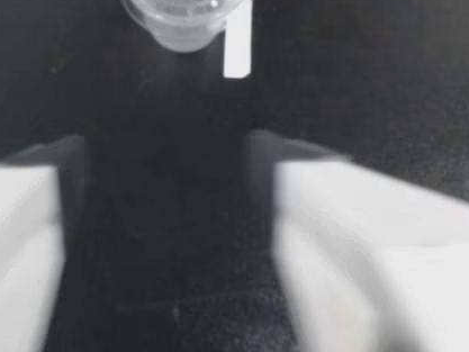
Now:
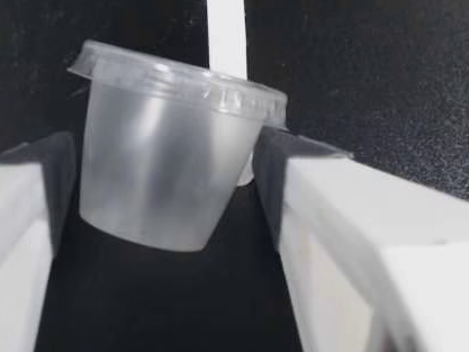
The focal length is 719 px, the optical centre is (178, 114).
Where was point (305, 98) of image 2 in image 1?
[285, 28]
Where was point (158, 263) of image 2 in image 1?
[183, 114]
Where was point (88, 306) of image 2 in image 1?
[138, 134]
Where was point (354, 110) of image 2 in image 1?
[315, 38]
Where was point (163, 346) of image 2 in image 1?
[183, 161]
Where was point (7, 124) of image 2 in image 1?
[95, 24]
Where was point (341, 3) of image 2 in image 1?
out of view
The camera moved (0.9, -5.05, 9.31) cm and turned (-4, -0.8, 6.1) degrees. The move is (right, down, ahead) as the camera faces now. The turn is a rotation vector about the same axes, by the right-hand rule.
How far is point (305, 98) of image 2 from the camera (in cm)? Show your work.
In image 1: (285, 28)
Lens distortion: small
With the camera's turn undone = (285, 28) rotated by (4, 0.8, -6.1) degrees = (284, -35)
Disparity in y = -35 - 98 = -133 px
Pixels from centre = -35 - 114 = -149 px
Depth = (focal length * move down - pixels from centre * move ahead) / disparity = (719 * (-5.05) - (-149) * 9.31) / (-133) = (-3630.95 - (-1387.19)) / (-133) = -2243.76 / (-133) = 16.9 cm
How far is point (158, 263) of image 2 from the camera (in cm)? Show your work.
In image 1: (183, 114)
Lens distortion: small
With the camera's turn undone = (183, 114) rotated by (4, 0.8, -6.1) degrees = (190, 63)
Disparity in y = 63 - 263 = -200 px
Pixels from centre = 63 - 114 = -51 px
Depth = (focal length * move down - pixels from centre * move ahead) / disparity = (719 * (-5.05) - (-51) * 9.31) / (-200) = (-3630.95 - (-474.81)) / (-200) = -3156.14 / (-200) = 15.8 cm
